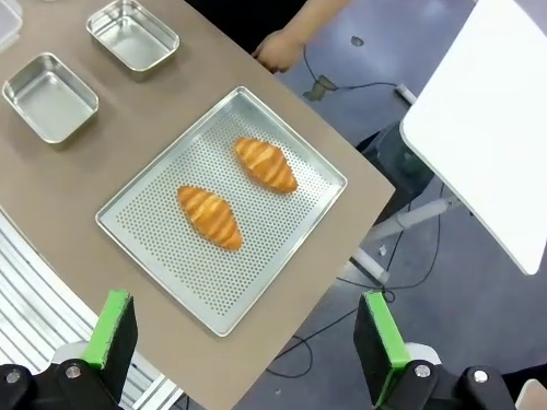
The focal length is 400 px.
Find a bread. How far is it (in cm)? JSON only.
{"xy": [210, 214], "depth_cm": 67.2}
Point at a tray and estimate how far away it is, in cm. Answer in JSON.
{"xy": [218, 284], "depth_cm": 68.0}
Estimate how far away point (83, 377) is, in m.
0.085
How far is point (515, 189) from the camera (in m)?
0.965
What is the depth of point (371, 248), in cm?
178.0
